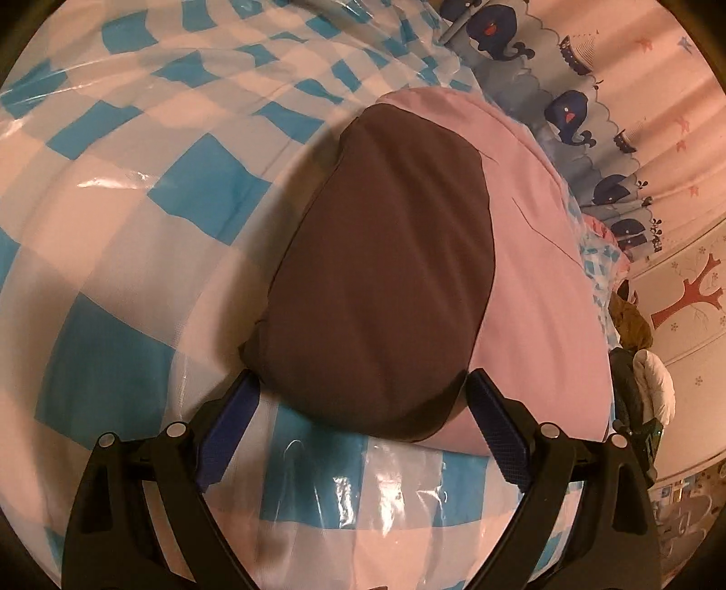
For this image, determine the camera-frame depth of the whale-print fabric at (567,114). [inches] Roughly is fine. 25 inches
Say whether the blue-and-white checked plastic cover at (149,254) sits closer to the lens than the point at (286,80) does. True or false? true
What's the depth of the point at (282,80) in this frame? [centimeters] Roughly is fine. 22 centimeters
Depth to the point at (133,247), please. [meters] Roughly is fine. 0.09 meters
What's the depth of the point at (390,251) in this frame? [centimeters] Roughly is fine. 12 centimeters
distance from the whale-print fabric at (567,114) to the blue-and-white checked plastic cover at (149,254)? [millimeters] 1150 millimeters
